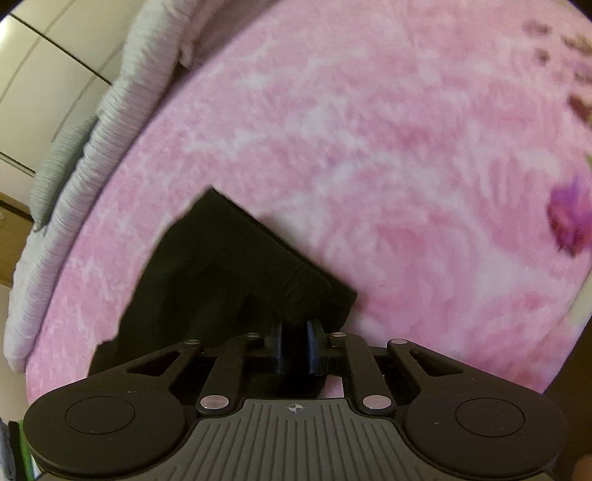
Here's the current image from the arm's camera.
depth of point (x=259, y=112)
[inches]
12.1
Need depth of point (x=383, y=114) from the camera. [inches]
8.8
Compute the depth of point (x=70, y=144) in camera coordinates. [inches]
22.1
